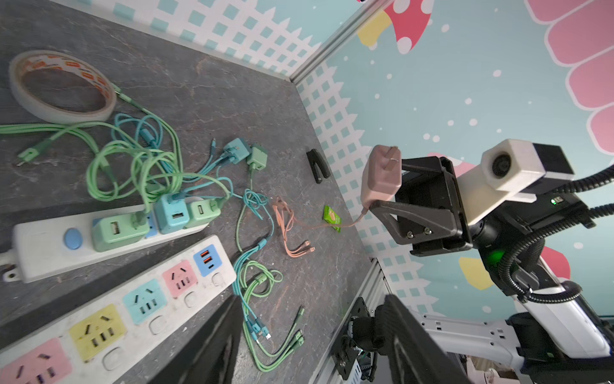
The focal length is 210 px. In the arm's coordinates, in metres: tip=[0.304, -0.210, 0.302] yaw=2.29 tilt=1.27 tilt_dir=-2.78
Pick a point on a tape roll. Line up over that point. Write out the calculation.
Tape roll: pixel (62, 117)
Where the gripper would land: (134, 337)
Error right in the image: about -0.159 m
Error up in the image: about 0.202 m
Image right, in the arm's axes = (cos(yaw), sin(yaw)) = (cos(2.29), sin(2.29)) = (-0.659, 0.752)
Image up, in the arm's axes = (-sin(yaw), cos(yaw)) = (-0.752, -0.659)
Move = error right * image right + error up * image up = -0.159 * (-0.659, 0.752) + 0.202 * (-0.752, -0.659) = (-0.047, -0.253) m
Target = tip + move = (0.304, -0.210) + (-0.047, -0.253) = (0.257, -0.463) m
Length of the move = sqrt((-0.047)^2 + (-0.253)^2) = 0.257 m
Lined up before the move (within 0.02 m)? 0.257 >= 0.02, so no
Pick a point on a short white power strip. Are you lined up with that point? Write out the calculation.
Short white power strip: pixel (90, 346)
Where the gripper would land: (134, 337)
Error right in the image: about -0.033 m
Error up in the image: about -0.009 m
Image right, in the arm's axes = (cos(yaw), sin(yaw)) = (cos(2.29), sin(2.29)) = (-0.659, 0.752)
Image up, in the arm's axes = (-sin(yaw), cos(yaw)) = (-0.752, -0.659)
Move = error right * image right + error up * image up = -0.033 * (-0.659, 0.752) + (-0.009) * (-0.752, -0.659) = (0.029, -0.019) m
Target = tip + move = (0.304, -0.210) + (0.029, -0.019) = (0.333, -0.229) m
Length of the move = sqrt(0.029^2 + (-0.019)^2) = 0.035 m
Lined up (within 0.02 m)? 0.035 >= 0.02, so no
